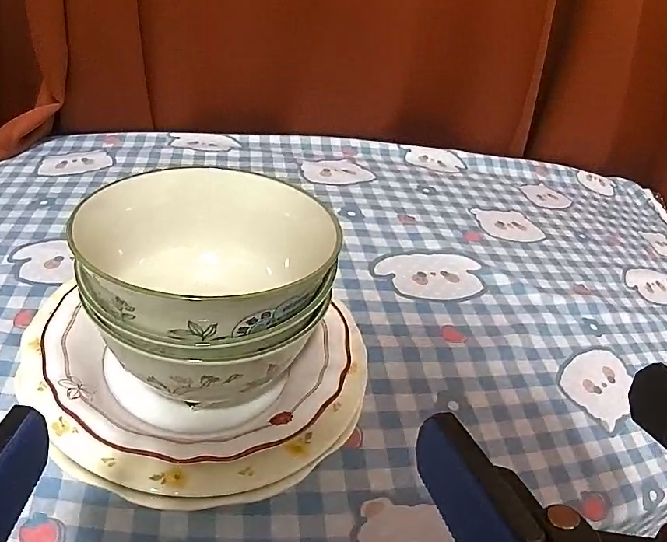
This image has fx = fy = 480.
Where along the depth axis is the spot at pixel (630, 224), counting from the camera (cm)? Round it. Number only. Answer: 68
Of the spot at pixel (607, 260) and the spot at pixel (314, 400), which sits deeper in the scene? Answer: spot at pixel (607, 260)
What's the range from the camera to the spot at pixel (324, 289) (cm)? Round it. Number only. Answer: 20
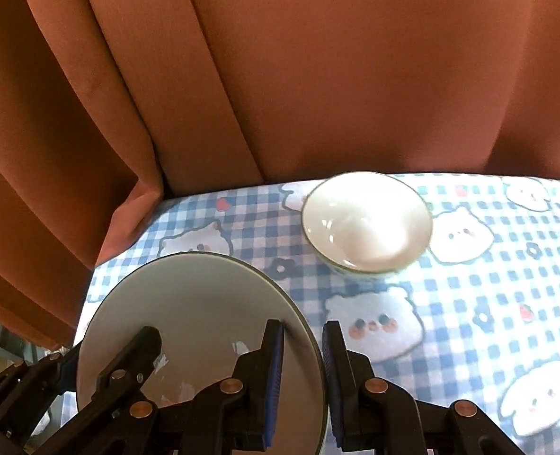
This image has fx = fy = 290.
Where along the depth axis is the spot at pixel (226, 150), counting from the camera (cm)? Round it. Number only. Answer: 35
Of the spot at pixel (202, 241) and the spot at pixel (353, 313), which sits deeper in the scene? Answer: spot at pixel (202, 241)
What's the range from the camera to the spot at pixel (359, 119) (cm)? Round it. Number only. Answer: 32
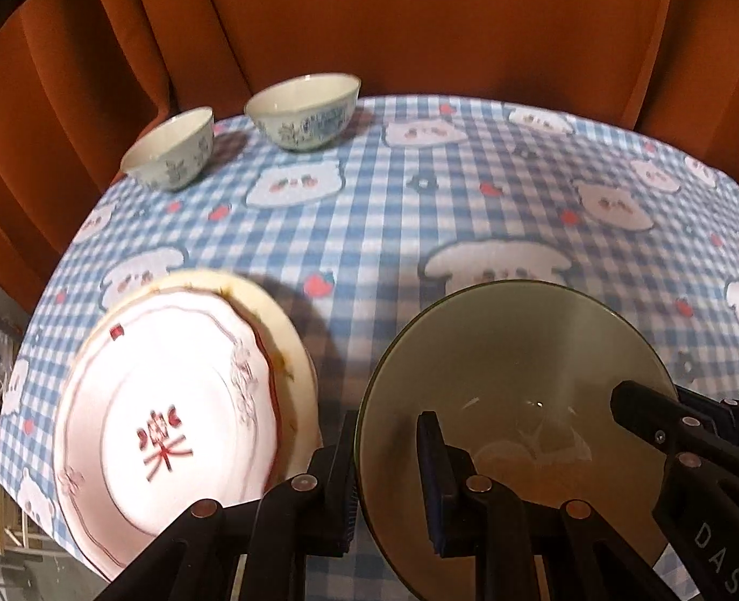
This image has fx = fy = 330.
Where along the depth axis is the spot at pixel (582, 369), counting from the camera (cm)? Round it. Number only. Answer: 12
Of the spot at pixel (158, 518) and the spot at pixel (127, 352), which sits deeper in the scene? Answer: spot at pixel (127, 352)
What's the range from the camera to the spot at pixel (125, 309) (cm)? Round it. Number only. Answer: 18
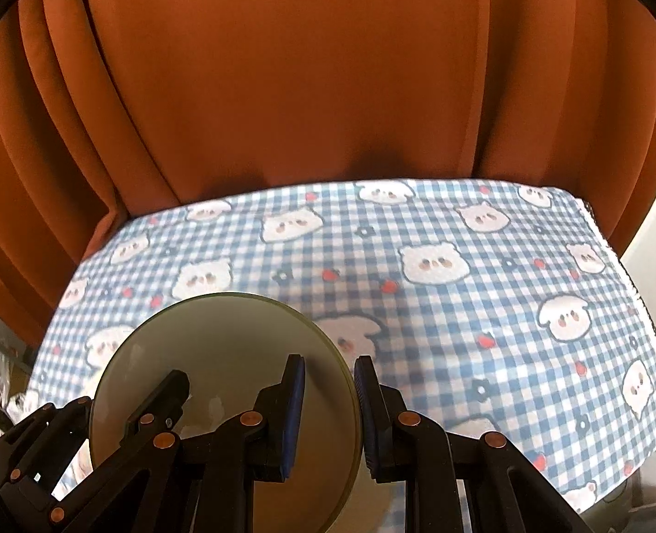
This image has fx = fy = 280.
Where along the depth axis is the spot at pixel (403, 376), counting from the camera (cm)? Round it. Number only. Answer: 27
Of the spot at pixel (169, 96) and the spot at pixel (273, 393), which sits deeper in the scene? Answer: spot at pixel (169, 96)
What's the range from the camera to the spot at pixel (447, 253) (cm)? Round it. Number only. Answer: 39
